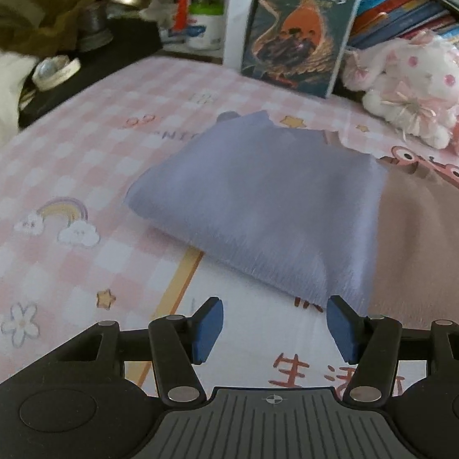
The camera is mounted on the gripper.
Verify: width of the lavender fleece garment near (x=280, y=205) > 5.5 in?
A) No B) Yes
B
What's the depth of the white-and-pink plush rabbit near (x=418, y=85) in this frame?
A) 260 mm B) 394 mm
B
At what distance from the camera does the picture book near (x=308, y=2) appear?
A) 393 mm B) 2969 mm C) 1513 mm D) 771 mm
A
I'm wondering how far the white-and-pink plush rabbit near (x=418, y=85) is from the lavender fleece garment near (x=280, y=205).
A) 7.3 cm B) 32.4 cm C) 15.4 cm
B
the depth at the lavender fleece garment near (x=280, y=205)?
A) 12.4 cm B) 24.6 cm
B
